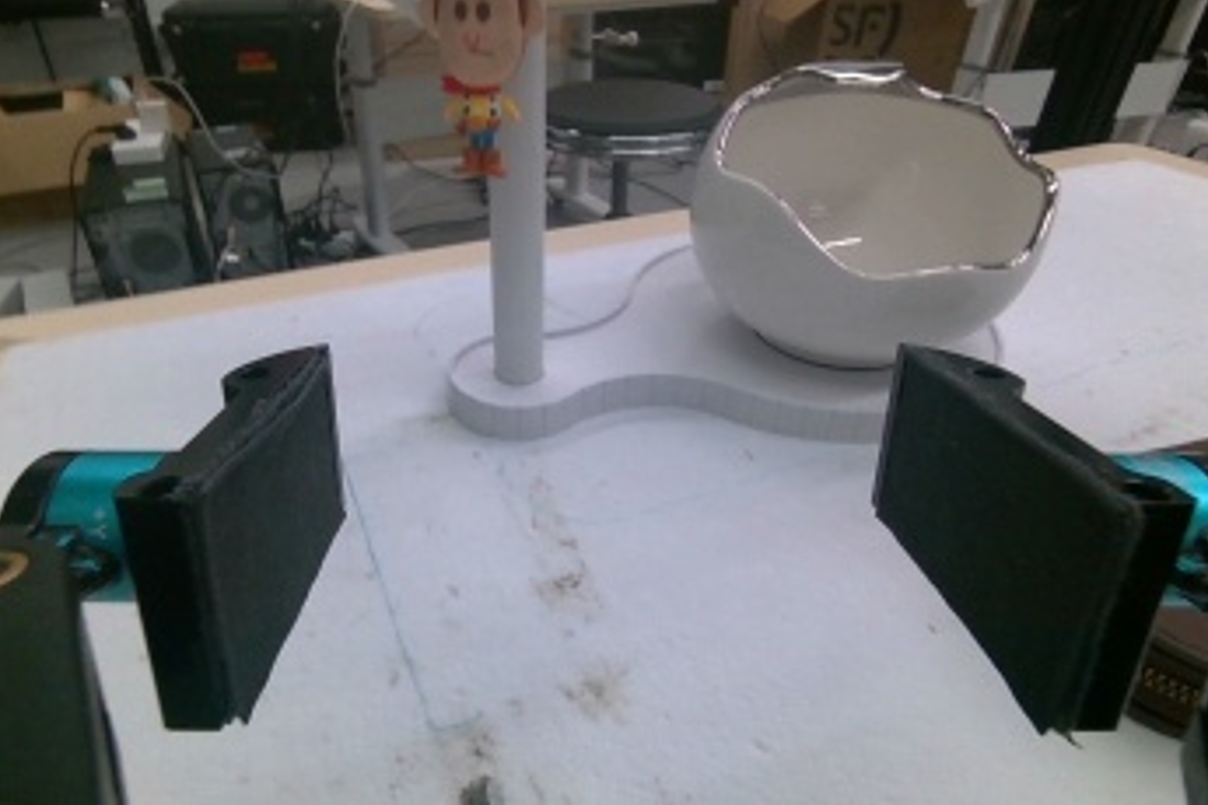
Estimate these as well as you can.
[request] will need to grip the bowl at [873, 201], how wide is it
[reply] Close to 12.4 centimeters.
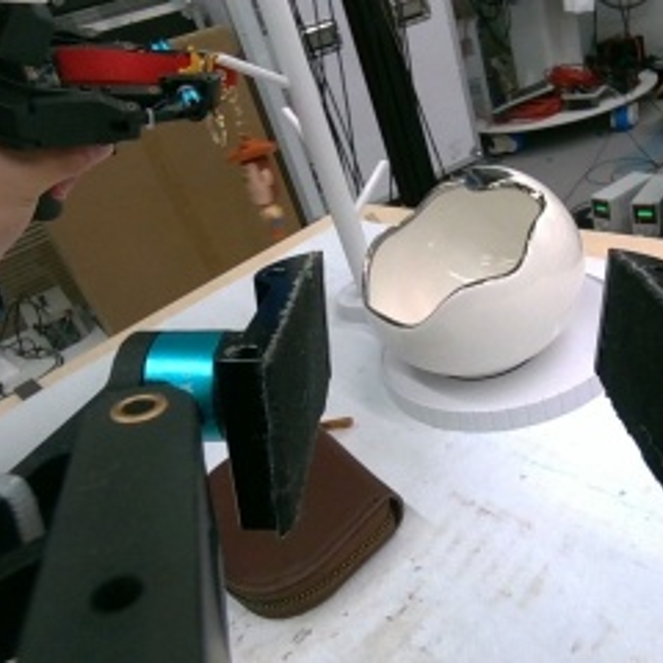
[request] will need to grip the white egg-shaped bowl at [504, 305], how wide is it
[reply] Close to 12.3 centimeters.
